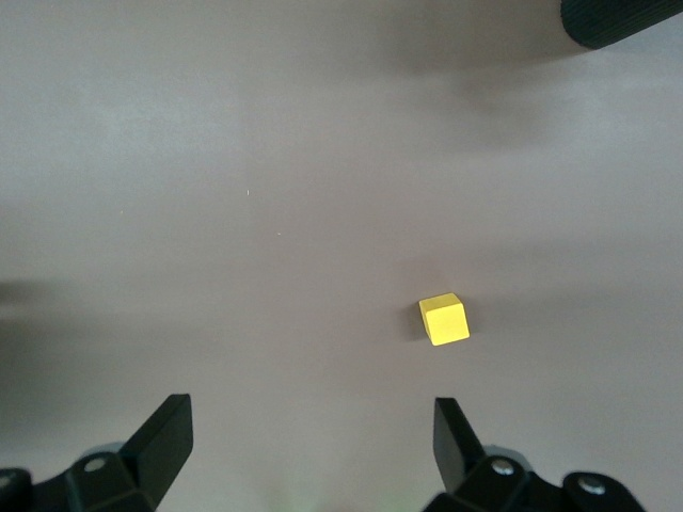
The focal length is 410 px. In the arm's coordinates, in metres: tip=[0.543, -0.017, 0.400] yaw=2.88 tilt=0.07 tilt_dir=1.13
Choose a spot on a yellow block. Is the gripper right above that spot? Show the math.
Yellow block: at (445, 318)
Where the gripper would land: (337, 246)
Offset right in the image ≈ 0.140 m
Offset up in the image ≈ -0.089 m
Image right, in the arm's axes = (cos(yaw), sin(yaw)) = (cos(2.88), sin(2.88)) = (-0.966, 0.259)
Image up, in the arm's axes = (-sin(yaw), cos(yaw)) = (-0.259, -0.966)
Move = offset right * image right + offset up * image up = 0.140 * (-0.966, 0.259) + (-0.089) * (-0.259, -0.966) = (-0.112, 0.122) m
Target = tip + move = (0.543, -0.017) + (-0.112, 0.122) = (0.431, 0.105) m
Distance to move = sqrt((-0.112)^2 + 0.122^2) = 0.166 m
Lined up (within 0.02 m)? 0.166 >= 0.02, so no
